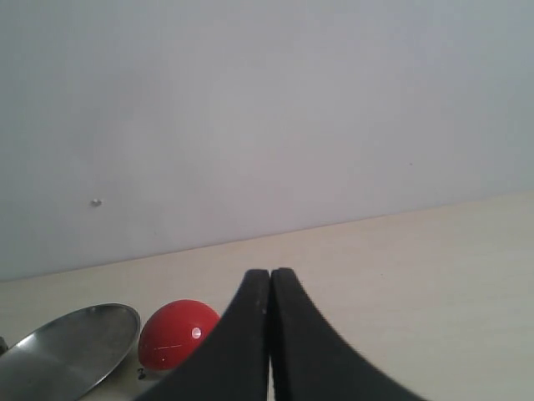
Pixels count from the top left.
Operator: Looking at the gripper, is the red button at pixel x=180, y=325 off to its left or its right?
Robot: Left.
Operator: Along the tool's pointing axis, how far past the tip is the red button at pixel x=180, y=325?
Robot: 239 millimetres.
